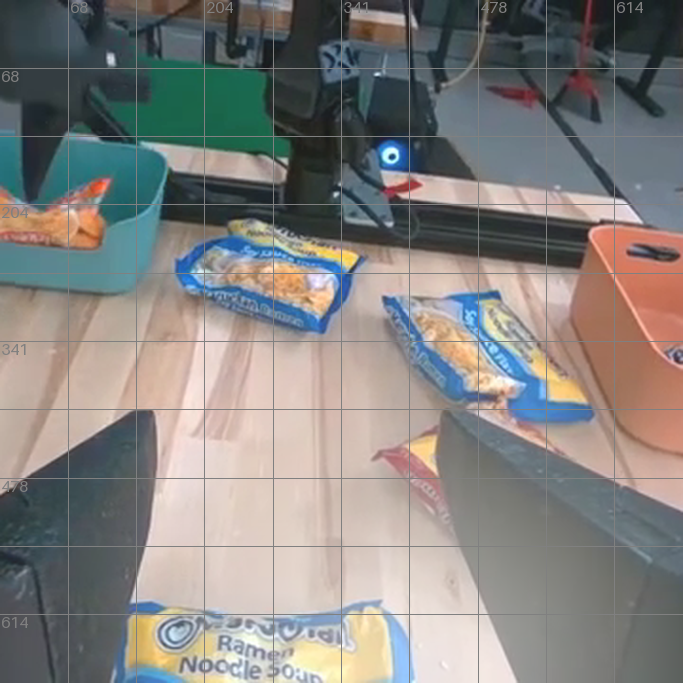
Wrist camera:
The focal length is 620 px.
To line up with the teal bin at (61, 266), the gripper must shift left.
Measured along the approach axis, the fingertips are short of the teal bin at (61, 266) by 15.5 inches.
